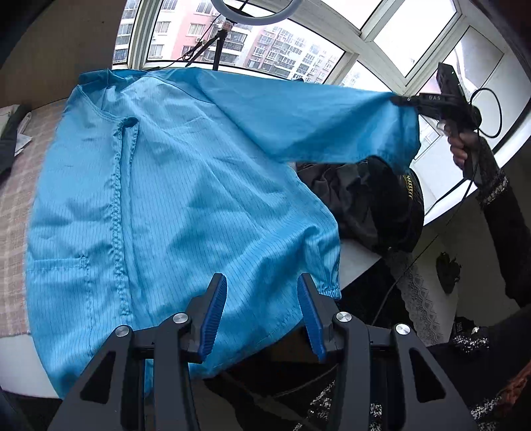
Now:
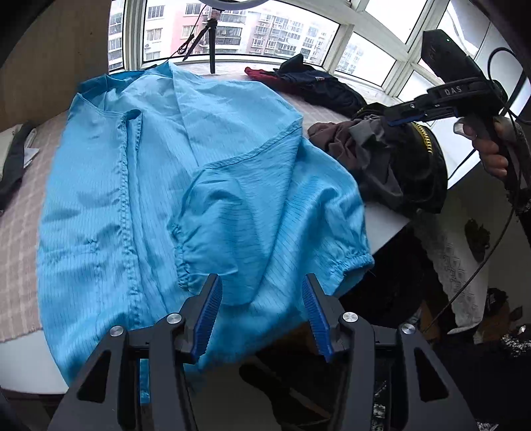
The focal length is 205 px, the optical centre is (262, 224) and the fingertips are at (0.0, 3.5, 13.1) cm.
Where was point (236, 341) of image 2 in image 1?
[214, 357]
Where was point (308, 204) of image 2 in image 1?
[289, 239]
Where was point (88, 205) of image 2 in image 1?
[80, 216]
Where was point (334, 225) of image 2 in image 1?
[309, 260]
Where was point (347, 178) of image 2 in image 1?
[328, 218]
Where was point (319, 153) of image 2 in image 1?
[305, 190]
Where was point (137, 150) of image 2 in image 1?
[131, 164]
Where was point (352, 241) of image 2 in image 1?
[324, 277]
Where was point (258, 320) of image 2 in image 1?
[233, 339]
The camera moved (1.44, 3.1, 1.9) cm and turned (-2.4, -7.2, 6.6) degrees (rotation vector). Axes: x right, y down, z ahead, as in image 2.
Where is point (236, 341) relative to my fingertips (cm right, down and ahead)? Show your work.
Same point in image 1: (214, 357)
Lens distortion: too large to triangulate
Depth ≈ 16.9 cm
Right of the camera ≈ -2.4 cm
Down from the camera ≈ 11.1 cm
From the fingertips = (right, down, depth) − fingertips = (-2.4, 11.1, 16.9) − (0.0, 3.5, 13.1) = (-2.4, 7.6, 3.8) cm
Between the fingers? no
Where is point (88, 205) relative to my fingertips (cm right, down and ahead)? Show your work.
Same point in image 1: (80, 216)
Lens distortion: too large to triangulate
Depth ≈ 18.8 cm
Right of the camera ≈ -21.9 cm
Down from the camera ≈ -2.4 cm
From the fingertips = (right, down, depth) − fingertips = (-21.9, -2.4, 18.8) − (0.0, 3.5, 13.1) = (-21.9, -5.9, 5.7) cm
Between the fingers? no
